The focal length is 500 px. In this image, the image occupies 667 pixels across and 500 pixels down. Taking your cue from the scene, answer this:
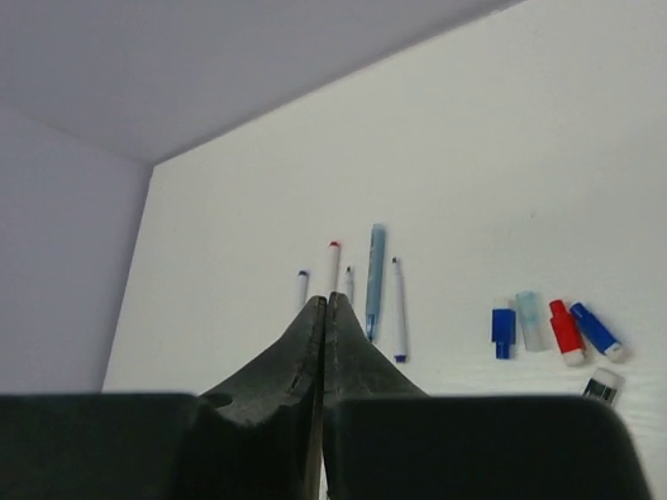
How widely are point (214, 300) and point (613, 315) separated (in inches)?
17.13

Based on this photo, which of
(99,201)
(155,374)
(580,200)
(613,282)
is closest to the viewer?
(613,282)

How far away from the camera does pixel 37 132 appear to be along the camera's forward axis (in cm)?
73.9

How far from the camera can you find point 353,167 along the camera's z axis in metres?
0.495

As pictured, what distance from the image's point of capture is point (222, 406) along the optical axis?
0.068 meters

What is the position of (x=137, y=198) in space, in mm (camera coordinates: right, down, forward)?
(-327, -87, 839)

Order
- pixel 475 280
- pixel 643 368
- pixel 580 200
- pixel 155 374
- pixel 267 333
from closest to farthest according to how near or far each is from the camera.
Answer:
pixel 643 368
pixel 580 200
pixel 475 280
pixel 267 333
pixel 155 374

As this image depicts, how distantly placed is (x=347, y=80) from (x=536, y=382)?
0.373 metres

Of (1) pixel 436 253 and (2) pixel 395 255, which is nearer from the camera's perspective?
(1) pixel 436 253

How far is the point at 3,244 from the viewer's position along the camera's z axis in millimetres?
692

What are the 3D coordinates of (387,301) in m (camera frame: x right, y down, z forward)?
(0.045, 0.043, 0.416)

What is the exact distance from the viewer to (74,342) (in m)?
0.743

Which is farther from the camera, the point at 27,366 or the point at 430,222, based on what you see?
the point at 27,366

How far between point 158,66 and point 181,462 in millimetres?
615

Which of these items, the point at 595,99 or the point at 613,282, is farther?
the point at 595,99

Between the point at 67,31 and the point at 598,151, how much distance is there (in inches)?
20.74

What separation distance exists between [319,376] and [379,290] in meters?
0.335

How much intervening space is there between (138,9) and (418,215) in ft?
1.107

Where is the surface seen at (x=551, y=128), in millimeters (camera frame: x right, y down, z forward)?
(159, -89, 358)

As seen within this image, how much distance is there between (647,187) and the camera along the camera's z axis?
300 millimetres

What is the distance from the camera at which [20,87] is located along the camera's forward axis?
0.650m

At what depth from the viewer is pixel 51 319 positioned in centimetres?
72.6

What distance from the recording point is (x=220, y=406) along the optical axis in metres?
0.068
